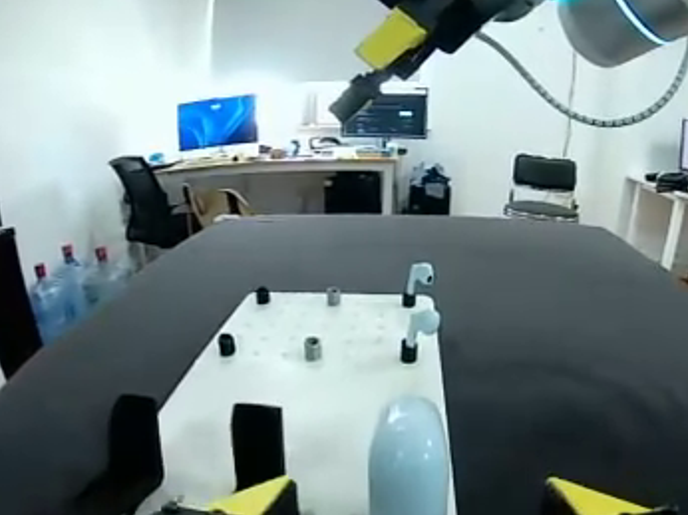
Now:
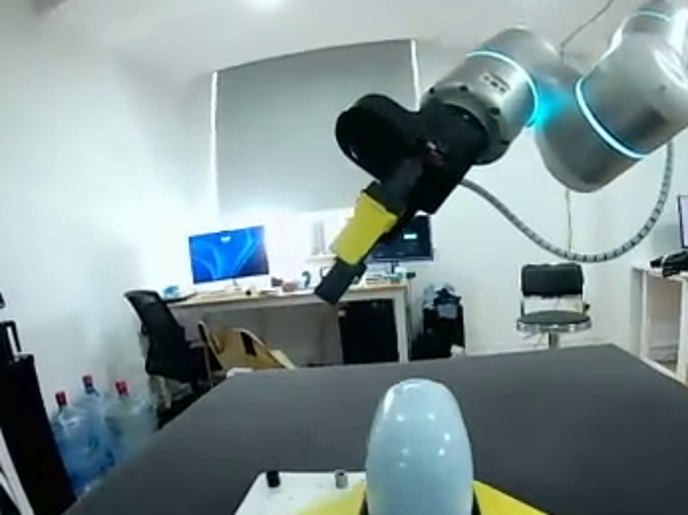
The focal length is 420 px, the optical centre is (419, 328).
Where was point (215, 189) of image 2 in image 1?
[209, 58]
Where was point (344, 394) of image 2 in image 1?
[336, 234]
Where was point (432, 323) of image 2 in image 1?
[418, 200]
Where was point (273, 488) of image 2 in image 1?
[262, 305]
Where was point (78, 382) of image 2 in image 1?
[58, 253]
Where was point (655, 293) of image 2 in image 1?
[645, 206]
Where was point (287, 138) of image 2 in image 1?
[289, 10]
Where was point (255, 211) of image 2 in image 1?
[248, 80]
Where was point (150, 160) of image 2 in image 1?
[143, 30]
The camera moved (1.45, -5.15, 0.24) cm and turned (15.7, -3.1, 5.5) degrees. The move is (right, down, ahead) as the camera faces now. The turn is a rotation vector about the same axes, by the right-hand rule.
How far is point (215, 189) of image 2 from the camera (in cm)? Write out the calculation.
Match in image 1: (209, 58)
Lens distortion: too large to triangulate
Estimated depth ~ 275.6 cm
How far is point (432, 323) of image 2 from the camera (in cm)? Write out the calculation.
Match in image 1: (418, 200)
Lens distortion: small
With the camera's turn undone = (418, 200) rotated by (-15.7, 3.1, -5.5) degrees = (434, 318)
Parallax in y = 318 - 323 = -5 px, too small to triangulate
Estimated depth ~ 248.4 cm
